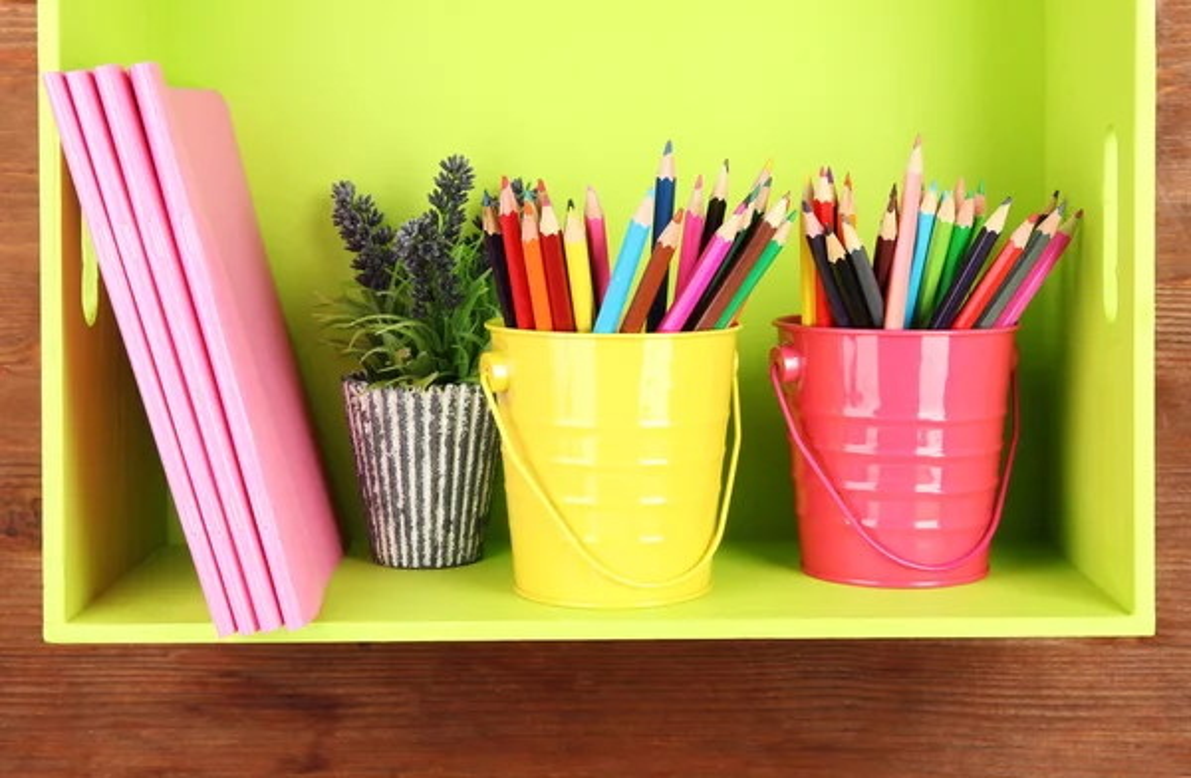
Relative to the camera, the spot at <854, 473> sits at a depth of 93.4 cm.
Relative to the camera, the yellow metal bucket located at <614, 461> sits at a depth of 90.3 cm.
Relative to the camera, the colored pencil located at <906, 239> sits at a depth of 91.7 cm.
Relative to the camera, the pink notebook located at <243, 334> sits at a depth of 89.9 cm.
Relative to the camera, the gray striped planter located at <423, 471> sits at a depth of 96.1 cm.
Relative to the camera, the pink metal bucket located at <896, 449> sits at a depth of 92.6 cm.
